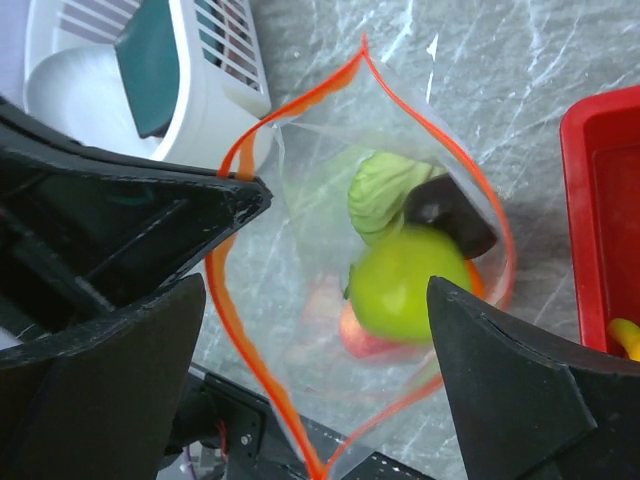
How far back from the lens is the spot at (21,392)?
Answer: Around 6.3 cm
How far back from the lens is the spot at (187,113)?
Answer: Around 35.2 cm
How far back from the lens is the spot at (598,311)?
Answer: Around 24.4 cm
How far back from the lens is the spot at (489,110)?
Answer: Around 36.0 cm
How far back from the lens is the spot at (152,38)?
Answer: Around 48.8 cm
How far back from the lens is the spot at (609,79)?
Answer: Around 31.1 cm
